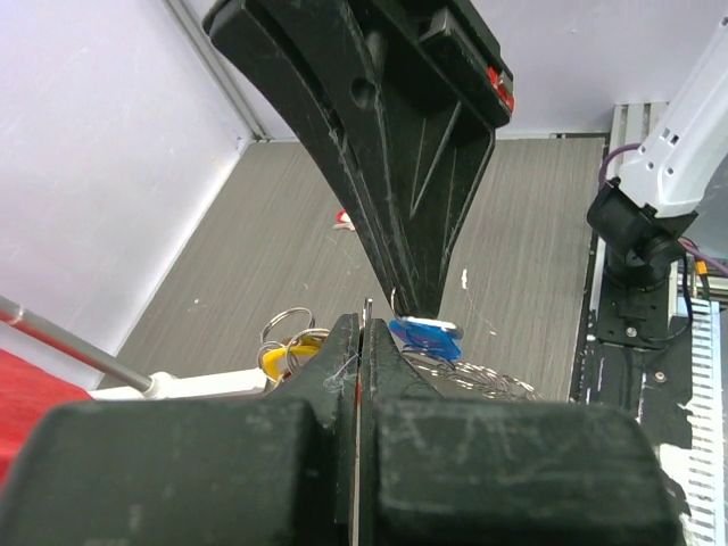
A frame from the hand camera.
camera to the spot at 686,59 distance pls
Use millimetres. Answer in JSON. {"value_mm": 605}
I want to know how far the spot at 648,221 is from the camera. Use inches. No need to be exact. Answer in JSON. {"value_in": 16}
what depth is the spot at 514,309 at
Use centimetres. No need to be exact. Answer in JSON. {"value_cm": 57}
